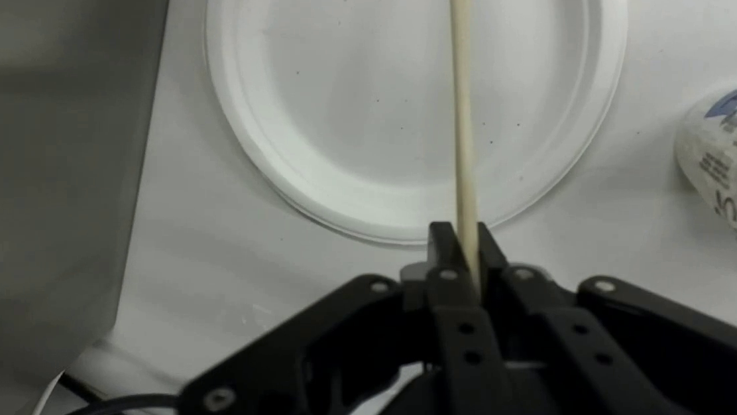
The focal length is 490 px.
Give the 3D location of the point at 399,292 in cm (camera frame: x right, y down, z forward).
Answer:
(0.8, 2.1, 12.1)

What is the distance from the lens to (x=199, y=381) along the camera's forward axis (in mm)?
89

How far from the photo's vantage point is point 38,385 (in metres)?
0.34

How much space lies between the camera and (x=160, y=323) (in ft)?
1.29

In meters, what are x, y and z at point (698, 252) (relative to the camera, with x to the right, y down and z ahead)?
(0.197, 0.027, 0.291)

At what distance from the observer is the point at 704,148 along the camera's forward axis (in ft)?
0.76

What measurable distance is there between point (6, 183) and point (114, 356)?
0.758 ft

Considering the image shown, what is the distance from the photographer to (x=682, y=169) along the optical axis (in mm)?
268

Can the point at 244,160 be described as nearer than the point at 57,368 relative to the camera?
Yes

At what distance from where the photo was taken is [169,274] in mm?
373

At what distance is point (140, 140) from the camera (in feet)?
1.08

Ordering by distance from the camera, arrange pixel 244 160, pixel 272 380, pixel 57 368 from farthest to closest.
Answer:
pixel 57 368 → pixel 244 160 → pixel 272 380

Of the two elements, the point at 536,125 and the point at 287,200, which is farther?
the point at 287,200

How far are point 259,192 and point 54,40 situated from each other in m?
0.14

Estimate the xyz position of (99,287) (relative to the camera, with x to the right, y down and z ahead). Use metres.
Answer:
(-0.197, 0.058, 0.356)

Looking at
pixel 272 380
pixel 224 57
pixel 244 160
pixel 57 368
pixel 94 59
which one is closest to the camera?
pixel 272 380

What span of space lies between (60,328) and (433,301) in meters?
0.32

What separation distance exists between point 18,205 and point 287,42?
0.551 ft

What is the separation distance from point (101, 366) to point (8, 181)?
24.7cm

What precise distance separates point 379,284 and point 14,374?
0.995ft

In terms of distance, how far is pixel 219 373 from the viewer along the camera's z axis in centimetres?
9.1

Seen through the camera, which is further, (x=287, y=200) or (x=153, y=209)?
(x=153, y=209)

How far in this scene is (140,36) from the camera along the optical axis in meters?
0.28
